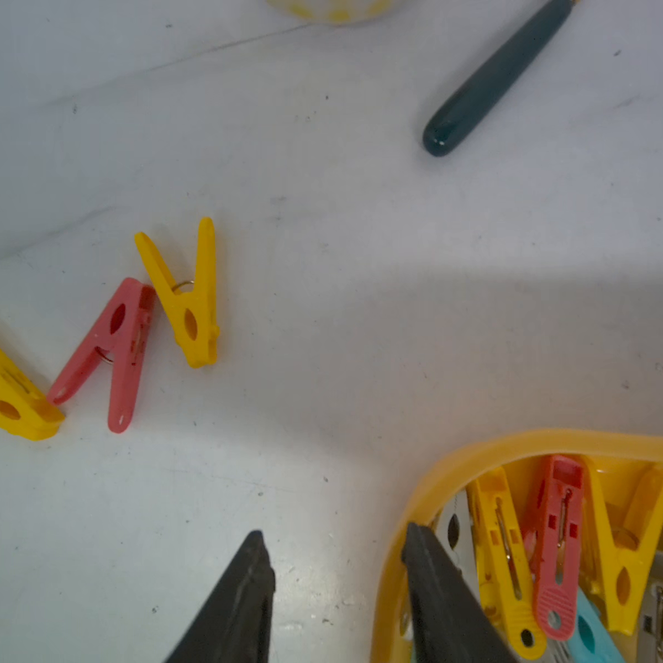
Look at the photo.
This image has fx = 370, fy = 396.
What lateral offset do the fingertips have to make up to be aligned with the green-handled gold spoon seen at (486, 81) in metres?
right by 0.07

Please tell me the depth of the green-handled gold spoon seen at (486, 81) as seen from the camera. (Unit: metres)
0.15

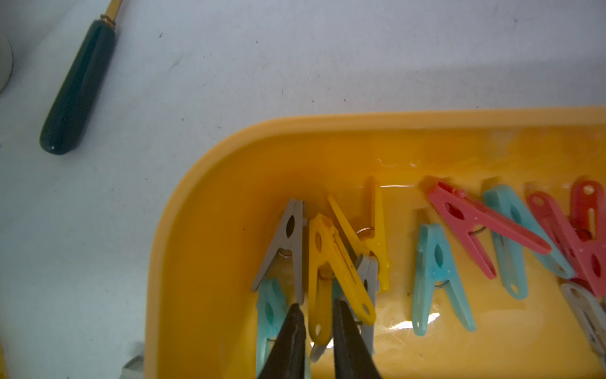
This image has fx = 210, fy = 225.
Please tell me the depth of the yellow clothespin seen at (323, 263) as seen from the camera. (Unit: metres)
0.10

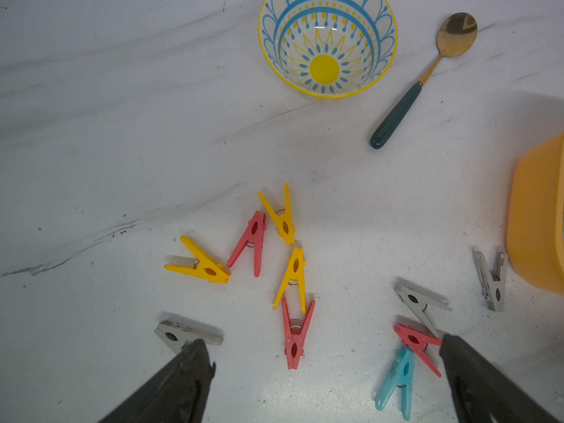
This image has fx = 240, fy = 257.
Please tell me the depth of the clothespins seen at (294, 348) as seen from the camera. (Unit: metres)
0.21

